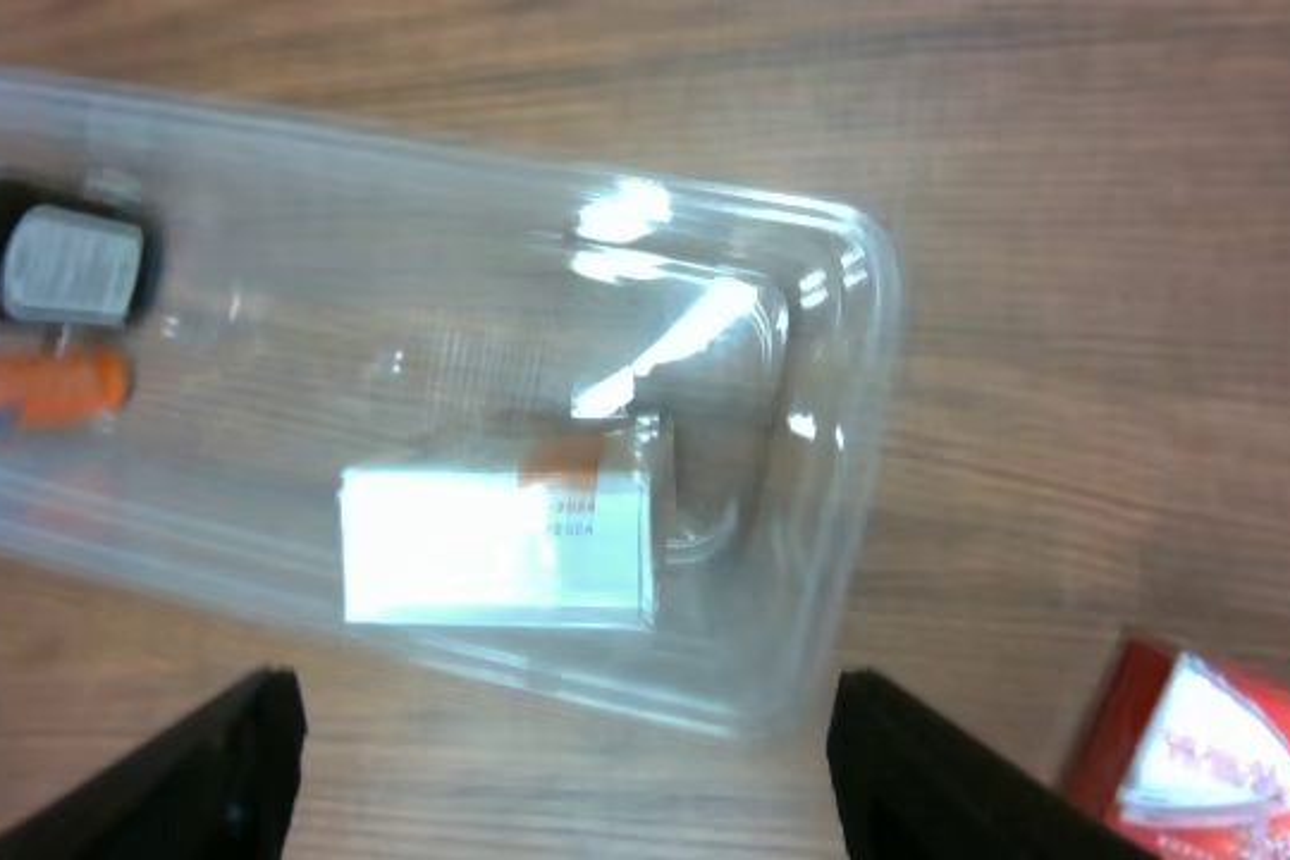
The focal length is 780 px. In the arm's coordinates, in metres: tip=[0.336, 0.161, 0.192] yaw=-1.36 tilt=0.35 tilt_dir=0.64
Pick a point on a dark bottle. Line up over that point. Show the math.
Dark bottle: pixel (44, 254)
Where the gripper would land: (612, 532)
Error right in the picture ≈ -0.199 m
Error up in the picture ≈ 0.073 m
Picture right, in the arm's axes = (cos(yaw), sin(yaw)) = (cos(-1.36), sin(-1.36)) = (0.209, -0.978)
Picture up, in the arm's axes = (-sin(yaw), cos(yaw)) = (0.978, 0.209)
Move = error right × picture right + error up × picture up = -0.199 × (0.209, -0.978) + 0.073 × (0.978, 0.209) = (0.030, 0.210) m
New position = tip + move = (0.336, 0.161) + (0.030, 0.210) = (0.366, 0.371) m
Length of the move = √(0.030² + 0.210²) = 0.212 m
Lined up before the move (within 0.02 m)? 0.212 ≥ 0.02, so no
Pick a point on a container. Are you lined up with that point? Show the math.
Container: pixel (421, 290)
Where the gripper would land: (612, 532)
Error right in the picture ≈ -0.083 m
Error up in the picture ≈ 0.064 m
Picture right, in the arm's axes = (cos(yaw), sin(yaw)) = (cos(-1.36), sin(-1.36)) = (0.209, -0.978)
Picture up, in the arm's axes = (-sin(yaw), cos(yaw)) = (0.978, 0.209)
Move = error right × picture right + error up × picture up = -0.083 × (0.209, -0.978) + 0.064 × (0.978, 0.209) = (0.045, 0.095) m
New position = tip + move = (0.336, 0.161) + (0.045, 0.095) = (0.381, 0.256) m
Length of the move = √(0.045² + 0.095²) = 0.105 m
Lined up (within 0.02 m)? 0.105 ≥ 0.02, so no
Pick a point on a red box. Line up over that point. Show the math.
Red box: pixel (1195, 772)
Where the gripper would land: (612, 532)
Error right in the picture ≈ 0.177 m
Error up in the picture ≈ -0.088 m
Picture right, in the arm's axes = (cos(yaw), sin(yaw)) = (cos(-1.36), sin(-1.36)) = (0.209, -0.978)
Picture up, in the arm's axes = (-sin(yaw), cos(yaw)) = (0.978, 0.209)
Move = error right × picture right + error up × picture up = 0.177 × (0.209, -0.978) + (-0.088) × (0.978, 0.209) = (-0.049, -0.191) m
New position = tip + move = (0.336, 0.161) + (-0.049, -0.191) = (0.287, -0.030) m
Length of the move = √((-0.049)² + (-0.191)²) = 0.197 m
Lined up before the move (within 0.02 m)? 0.197 ≥ 0.02, so no
